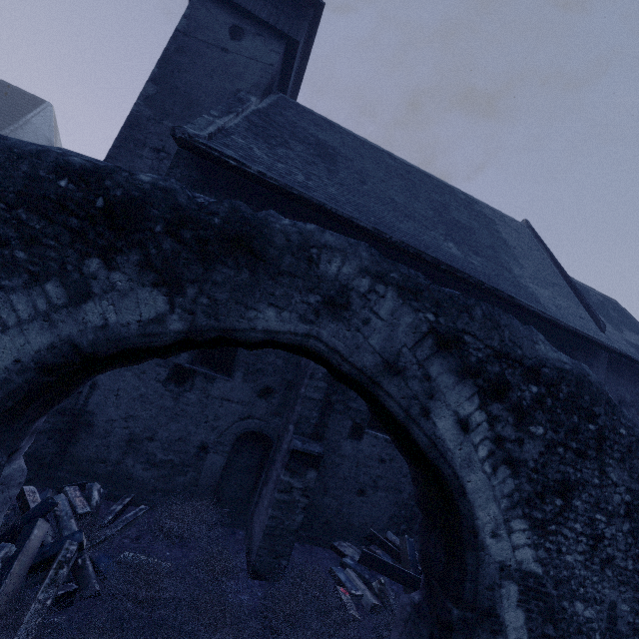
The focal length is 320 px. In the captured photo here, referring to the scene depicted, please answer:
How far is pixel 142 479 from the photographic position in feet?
20.5

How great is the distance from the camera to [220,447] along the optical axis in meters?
6.70

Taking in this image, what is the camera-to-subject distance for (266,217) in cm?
313

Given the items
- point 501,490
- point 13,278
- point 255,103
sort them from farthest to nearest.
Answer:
point 255,103 > point 501,490 > point 13,278

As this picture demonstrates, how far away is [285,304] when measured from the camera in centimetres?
303

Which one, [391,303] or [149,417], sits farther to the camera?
[149,417]

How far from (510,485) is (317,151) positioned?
9.91m

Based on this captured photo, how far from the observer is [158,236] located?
9.37 ft

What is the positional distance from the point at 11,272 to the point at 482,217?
47.2 ft

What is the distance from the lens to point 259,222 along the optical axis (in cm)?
308

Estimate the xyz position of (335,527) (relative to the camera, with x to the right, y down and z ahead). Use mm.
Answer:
(371, 4683, 7188)

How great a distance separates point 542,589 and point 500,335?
254 cm

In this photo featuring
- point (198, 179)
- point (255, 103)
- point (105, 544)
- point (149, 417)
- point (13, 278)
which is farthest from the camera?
point (255, 103)

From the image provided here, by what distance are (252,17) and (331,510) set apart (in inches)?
585

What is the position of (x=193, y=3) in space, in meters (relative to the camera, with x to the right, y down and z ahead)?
(-3.99, -9.98, 10.09)

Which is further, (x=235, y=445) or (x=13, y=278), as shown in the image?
(x=235, y=445)

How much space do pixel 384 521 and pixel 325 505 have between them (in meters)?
1.54

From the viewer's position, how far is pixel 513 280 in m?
9.98

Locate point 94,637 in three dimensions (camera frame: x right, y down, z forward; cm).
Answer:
(-222, 314, 315)

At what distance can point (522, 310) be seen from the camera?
29.7ft

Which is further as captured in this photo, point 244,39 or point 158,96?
point 244,39

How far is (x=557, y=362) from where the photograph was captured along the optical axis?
354 centimetres

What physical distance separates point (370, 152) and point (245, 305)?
11.7 m
